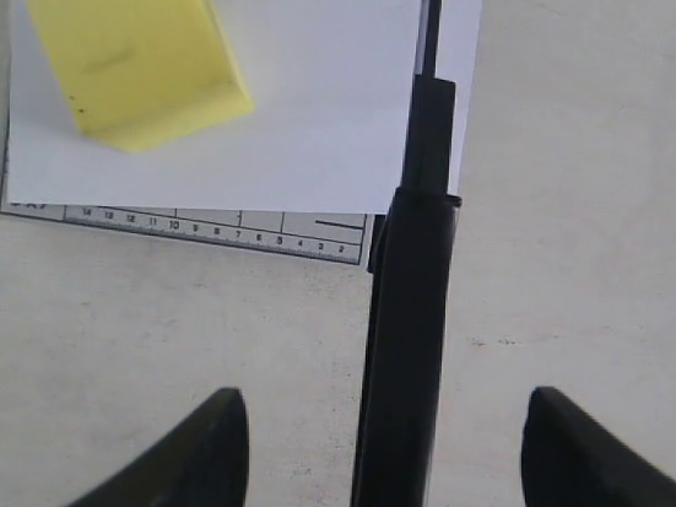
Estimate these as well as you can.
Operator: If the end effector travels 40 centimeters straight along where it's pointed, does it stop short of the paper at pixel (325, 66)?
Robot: no
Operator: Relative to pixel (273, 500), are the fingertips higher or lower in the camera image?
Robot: In the camera image, the fingertips appear higher than pixel (273, 500).
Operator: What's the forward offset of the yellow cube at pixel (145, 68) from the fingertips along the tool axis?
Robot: It's 14.0 centimeters.
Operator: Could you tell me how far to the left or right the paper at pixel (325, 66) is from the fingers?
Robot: 2.8 centimeters to the left, more or less.
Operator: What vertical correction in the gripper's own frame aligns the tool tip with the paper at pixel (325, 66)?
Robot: In gripper coordinates, the vertical correction needed to align with the paper at pixel (325, 66) is 6.1 centimeters up.
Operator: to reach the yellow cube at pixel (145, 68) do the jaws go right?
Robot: no
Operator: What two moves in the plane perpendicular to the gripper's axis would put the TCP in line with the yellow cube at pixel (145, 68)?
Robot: Move the gripper 9.0 centimeters to the left and 6.3 centimeters up.
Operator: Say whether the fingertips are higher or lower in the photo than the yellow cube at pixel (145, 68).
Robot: The fingertips are lower in the photo.
